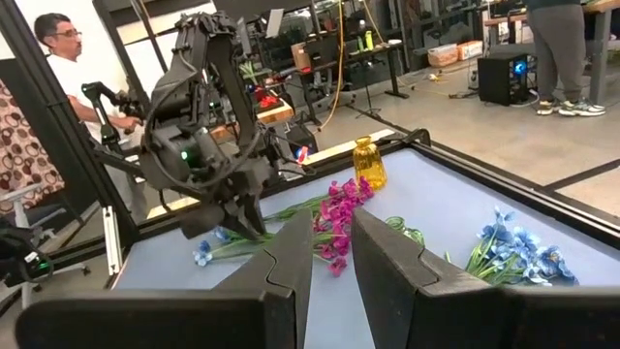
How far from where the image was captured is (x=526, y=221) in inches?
18.21

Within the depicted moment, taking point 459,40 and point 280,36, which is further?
point 459,40

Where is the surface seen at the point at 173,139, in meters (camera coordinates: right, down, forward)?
(-0.179, -0.043, 0.416)

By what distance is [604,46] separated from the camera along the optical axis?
246.7 centimetres

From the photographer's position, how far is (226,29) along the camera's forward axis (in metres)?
0.598

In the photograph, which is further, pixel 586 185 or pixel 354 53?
pixel 354 53

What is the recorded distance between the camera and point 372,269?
84mm

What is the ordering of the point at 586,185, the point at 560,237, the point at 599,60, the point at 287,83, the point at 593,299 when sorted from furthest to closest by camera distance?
the point at 287,83 → the point at 599,60 → the point at 586,185 → the point at 560,237 → the point at 593,299

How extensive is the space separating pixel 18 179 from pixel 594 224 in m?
3.959

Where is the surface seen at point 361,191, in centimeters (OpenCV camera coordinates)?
(10.7, 4.0, 63.5)

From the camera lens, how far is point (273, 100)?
1.938 m

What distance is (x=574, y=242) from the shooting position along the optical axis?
1.323 ft

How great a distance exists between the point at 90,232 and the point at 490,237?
3.510 metres

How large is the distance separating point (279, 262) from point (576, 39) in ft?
10.937

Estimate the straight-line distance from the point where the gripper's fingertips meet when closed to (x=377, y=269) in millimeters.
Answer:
30

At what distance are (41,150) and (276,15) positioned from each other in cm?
326.3

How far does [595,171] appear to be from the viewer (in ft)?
6.147

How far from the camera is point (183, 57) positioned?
49.8cm

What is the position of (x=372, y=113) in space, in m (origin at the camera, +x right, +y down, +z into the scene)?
(0.832, -0.752, 4.101)

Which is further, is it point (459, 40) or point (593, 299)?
point (459, 40)

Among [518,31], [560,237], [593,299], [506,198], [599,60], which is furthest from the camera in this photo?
[518,31]

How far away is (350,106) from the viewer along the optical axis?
15.308 ft

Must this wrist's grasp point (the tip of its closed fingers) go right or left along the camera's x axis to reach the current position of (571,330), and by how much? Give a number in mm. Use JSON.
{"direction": "right", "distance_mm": 20}

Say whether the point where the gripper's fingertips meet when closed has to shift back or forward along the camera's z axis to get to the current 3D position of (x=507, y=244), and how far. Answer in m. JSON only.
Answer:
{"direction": "forward", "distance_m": 0.283}

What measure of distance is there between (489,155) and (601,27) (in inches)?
53.00

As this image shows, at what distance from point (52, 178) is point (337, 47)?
3.533 meters

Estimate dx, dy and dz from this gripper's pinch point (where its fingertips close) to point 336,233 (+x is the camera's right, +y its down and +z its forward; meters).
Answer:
(0.035, 0.080, 0.398)
